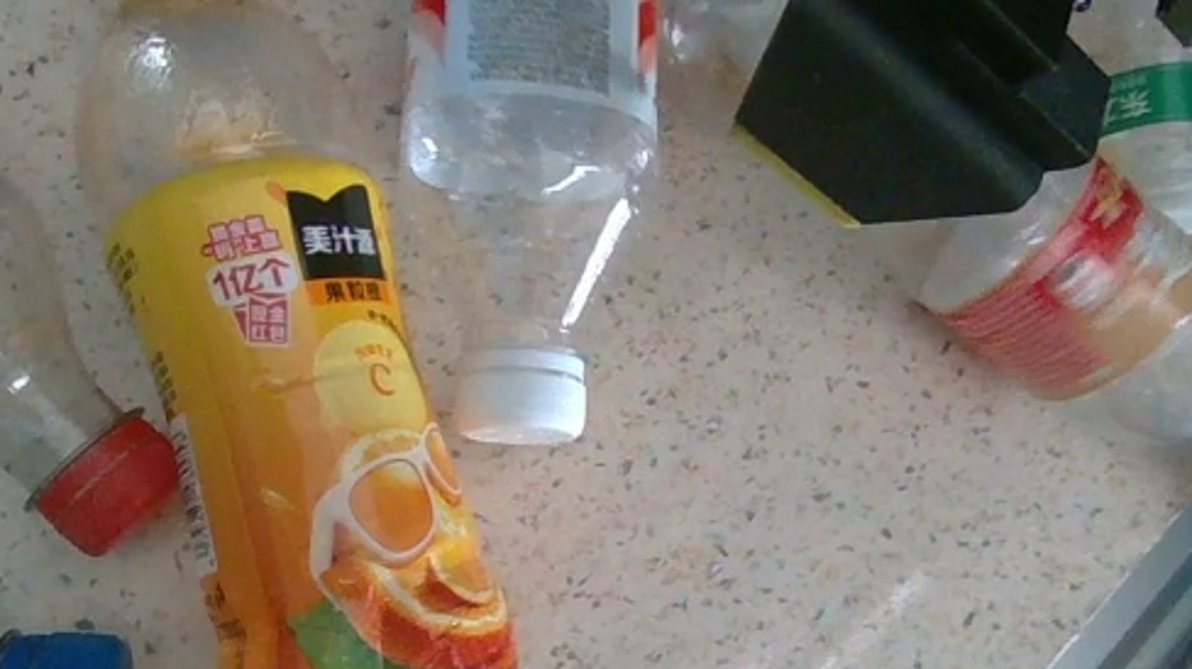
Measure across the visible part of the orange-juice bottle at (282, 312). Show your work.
Actual size ~ 5.3 cm
Endpoints: (147, 350), (394, 282)
Apparent size = sqrt((394 - 147)**2 + (350 - 282)**2) = 256 px
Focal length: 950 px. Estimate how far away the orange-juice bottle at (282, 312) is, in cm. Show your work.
Distance from the camera = focal length * actual size / apparent size = 950 * 5.3 / 256 = 19.7 cm
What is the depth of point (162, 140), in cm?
19.4
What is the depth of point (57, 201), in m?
0.238
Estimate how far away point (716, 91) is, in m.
0.296
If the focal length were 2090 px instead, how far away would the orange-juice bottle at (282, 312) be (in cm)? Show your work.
Distance from the camera = focal length * actual size / apparent size = 2090 * 5.3 / 256 = 43.3 cm
